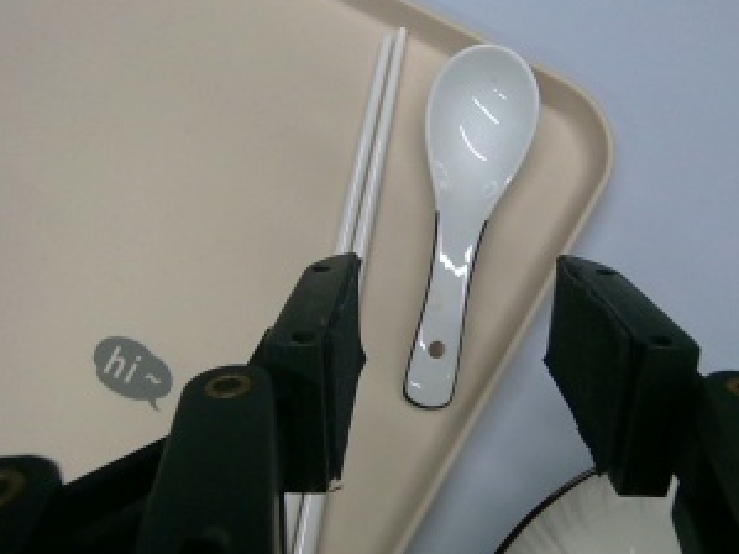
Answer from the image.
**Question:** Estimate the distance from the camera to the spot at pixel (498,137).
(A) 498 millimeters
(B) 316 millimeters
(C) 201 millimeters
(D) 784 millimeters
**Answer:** (C)

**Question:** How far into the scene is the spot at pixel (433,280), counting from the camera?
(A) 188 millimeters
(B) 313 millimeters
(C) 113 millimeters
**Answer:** (A)

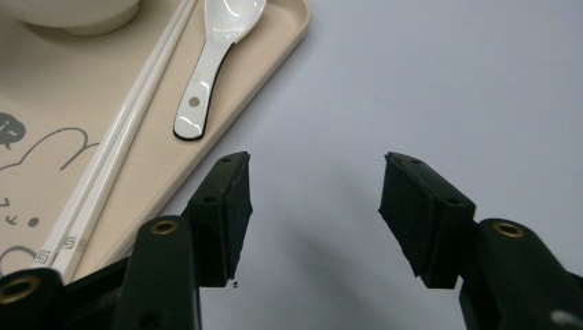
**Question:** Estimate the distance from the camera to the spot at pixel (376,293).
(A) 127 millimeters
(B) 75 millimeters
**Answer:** (A)

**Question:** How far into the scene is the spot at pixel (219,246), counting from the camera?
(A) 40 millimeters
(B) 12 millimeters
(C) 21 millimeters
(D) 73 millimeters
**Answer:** (D)

